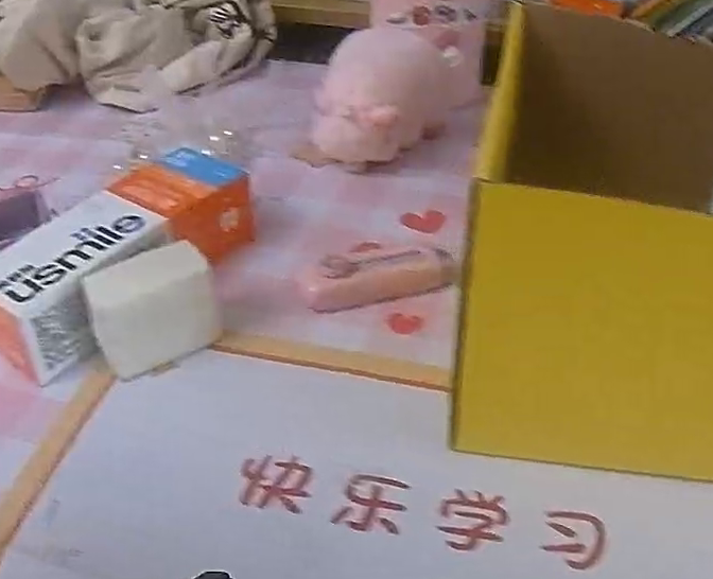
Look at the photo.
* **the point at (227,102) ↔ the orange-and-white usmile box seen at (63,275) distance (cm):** 28.1
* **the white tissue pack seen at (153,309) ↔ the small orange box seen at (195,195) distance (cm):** 8.1
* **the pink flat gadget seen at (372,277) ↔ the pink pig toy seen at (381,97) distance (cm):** 13.6
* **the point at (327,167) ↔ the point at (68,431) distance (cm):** 24.6
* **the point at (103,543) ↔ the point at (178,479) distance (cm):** 4.0
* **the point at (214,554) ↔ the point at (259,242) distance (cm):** 19.9
